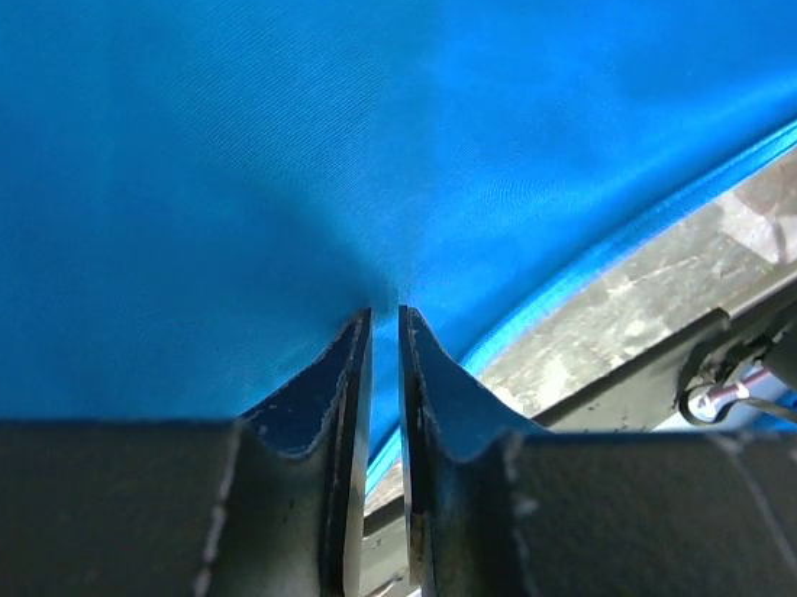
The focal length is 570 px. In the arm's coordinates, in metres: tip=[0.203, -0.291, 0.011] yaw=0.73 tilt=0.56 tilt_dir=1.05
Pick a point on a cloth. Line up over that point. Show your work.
Cloth: at (280, 119)
Going straight down, the gripper lands at: (363, 297)
Offset right in the image: about -0.015 m
Offset up in the image: about 0.058 m
Image right, in the arm's axes = (cos(yaw), sin(yaw)) = (cos(0.73), sin(0.73)) = (0.745, 0.667)
Image up, in the arm's axes = (-sin(yaw), cos(yaw)) = (-0.667, 0.745)
Move = offset right * image right + offset up * image up = -0.015 * (0.745, 0.667) + 0.058 * (-0.667, 0.745) = (-0.050, 0.033) m
Goal = tip + move = (0.203, -0.291) + (-0.050, 0.033) = (0.153, -0.258) m
Length of the move = sqrt((-0.050)^2 + 0.033^2) = 0.060 m
Lined up already (within 0.02 m)? 0.060 >= 0.02, so no
